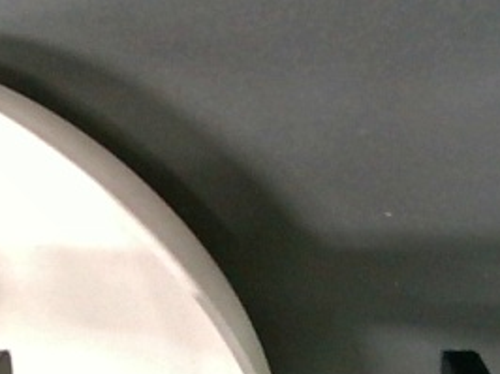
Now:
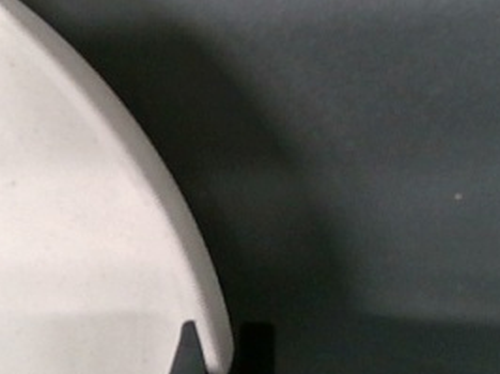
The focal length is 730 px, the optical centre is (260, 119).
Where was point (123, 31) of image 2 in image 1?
[104, 81]
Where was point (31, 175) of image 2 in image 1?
[40, 197]
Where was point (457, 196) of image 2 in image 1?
[387, 213]
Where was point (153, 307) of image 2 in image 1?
[149, 300]
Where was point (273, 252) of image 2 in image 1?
[245, 255]
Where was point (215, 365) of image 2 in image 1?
moved
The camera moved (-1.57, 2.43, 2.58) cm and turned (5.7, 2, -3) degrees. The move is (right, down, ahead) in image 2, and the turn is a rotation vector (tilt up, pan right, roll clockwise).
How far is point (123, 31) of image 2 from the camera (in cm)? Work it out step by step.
In image 1: (104, 81)
Lens distortion: small
With the camera's turn undone = (104, 81) rotated by (-5.7, -2, 3) degrees = (78, 145)
Parallax in y = 145 - 31 = 114 px
Pixels from centre = 145 - 119 = 26 px
Depth = (focal length * move down - pixels from centre * move ahead) / parallax = (730 * 2.43 - 26 * 2.58) / 114 = (1773.9 - 67.08) / 114 = 1706.82 / 114 = 15.0 cm
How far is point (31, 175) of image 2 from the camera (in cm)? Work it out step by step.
In image 1: (40, 197)
Lens distortion: small
With the camera's turn undone = (40, 197) rotated by (-5.7, -2, 3) degrees = (2, 260)
Parallax in y = 260 - 175 = 85 px
Pixels from centre = 260 - 119 = 141 px
Depth = (focal length * move down - pixels from centre * move ahead) / parallax = (730 * 2.43 - 141 * 2.58) / 85 = (1773.9 - 363.78) / 85 = 1410.12 / 85 = 16.6 cm
